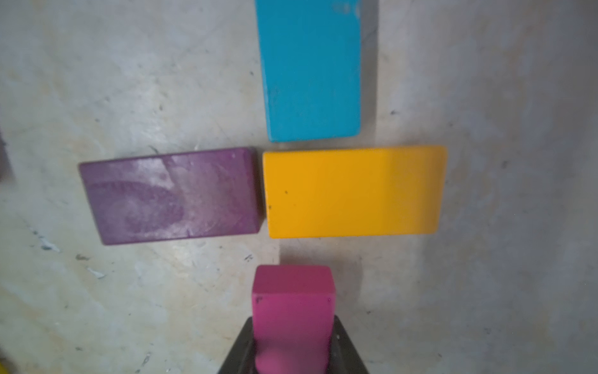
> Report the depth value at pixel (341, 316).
4 inches.
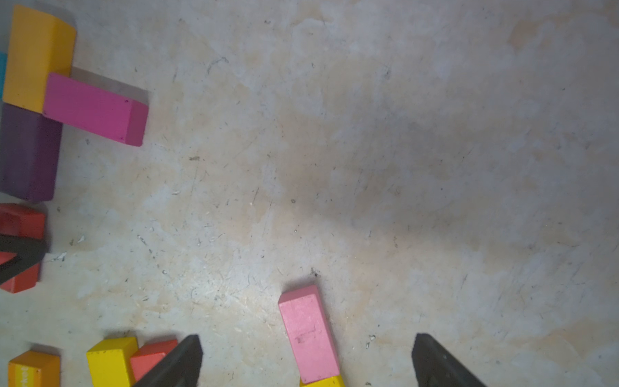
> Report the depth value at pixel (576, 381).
6 inches.
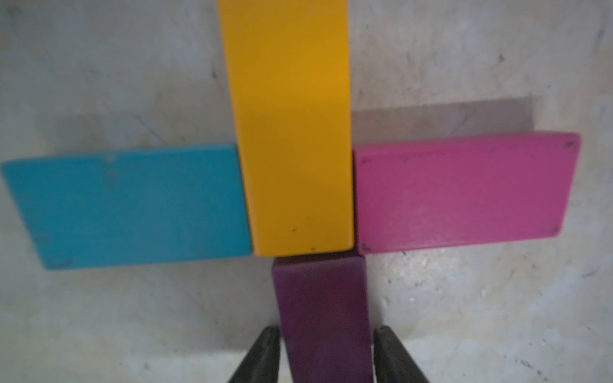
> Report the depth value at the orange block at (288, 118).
2 inches.
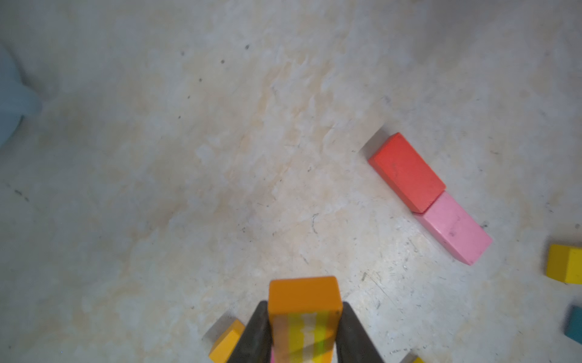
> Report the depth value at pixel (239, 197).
7 inches.
